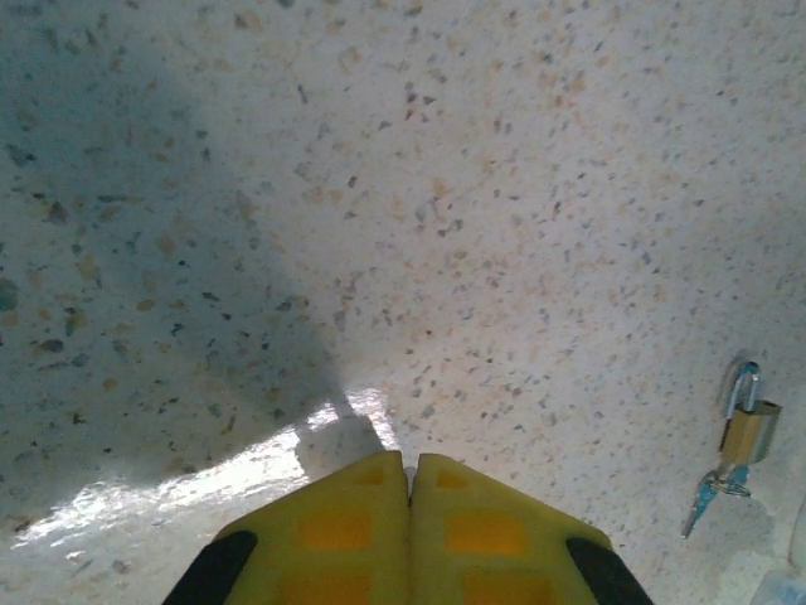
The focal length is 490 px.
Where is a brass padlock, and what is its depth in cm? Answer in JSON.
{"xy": [751, 419], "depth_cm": 20.5}
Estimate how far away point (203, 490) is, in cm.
9.5
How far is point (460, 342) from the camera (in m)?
0.119
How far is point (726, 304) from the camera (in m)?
0.183
